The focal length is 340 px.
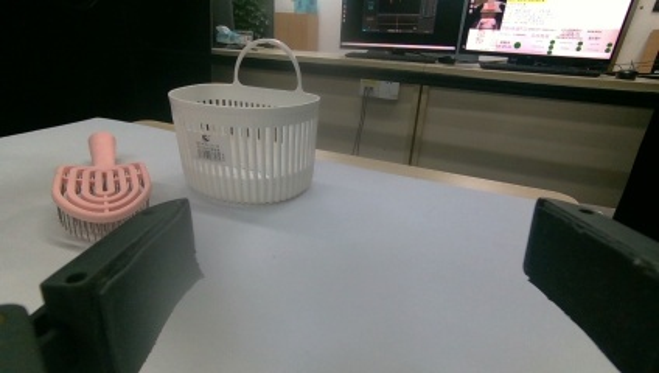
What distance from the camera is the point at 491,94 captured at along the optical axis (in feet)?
4.413

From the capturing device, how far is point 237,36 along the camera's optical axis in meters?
1.986

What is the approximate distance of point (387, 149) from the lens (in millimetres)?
1567

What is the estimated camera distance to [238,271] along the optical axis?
0.250 meters

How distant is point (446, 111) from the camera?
1435 millimetres

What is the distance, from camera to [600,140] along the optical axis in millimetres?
1272

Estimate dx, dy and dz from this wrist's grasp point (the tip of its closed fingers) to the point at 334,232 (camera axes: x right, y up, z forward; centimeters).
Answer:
(-0.4, -3.5, 19.1)

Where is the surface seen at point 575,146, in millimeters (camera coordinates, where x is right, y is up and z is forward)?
(964, 151, 1309)

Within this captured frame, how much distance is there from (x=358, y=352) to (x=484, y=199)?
25.7 centimetres

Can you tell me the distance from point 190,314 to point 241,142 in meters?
0.156

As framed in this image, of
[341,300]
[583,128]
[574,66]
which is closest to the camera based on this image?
[341,300]

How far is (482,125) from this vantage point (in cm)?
140.4

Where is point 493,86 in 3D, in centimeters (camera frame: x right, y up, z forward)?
(64.4, 38.9, 131.6)

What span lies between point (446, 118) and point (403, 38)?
0.542 meters

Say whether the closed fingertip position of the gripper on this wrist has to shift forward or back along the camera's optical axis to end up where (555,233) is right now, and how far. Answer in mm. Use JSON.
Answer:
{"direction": "back", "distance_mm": 33}

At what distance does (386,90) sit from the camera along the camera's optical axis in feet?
4.738

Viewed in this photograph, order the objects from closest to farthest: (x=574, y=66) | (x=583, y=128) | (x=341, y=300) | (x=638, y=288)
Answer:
(x=638, y=288), (x=341, y=300), (x=583, y=128), (x=574, y=66)

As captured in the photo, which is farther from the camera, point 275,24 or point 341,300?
point 275,24

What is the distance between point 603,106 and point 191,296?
1524 millimetres

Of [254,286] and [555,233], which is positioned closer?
[555,233]

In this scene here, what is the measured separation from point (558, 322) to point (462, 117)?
4.364 feet

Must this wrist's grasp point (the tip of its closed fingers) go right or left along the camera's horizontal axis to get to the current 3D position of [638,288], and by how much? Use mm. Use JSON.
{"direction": "right", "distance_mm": 48}

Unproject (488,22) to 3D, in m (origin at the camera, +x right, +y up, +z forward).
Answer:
(0.721, 0.736, 1.513)

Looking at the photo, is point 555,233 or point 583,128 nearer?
point 555,233

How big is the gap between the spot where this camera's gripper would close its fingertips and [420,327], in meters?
0.134

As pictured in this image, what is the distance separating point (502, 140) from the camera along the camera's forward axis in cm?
139.8

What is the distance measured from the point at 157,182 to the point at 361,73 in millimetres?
1214
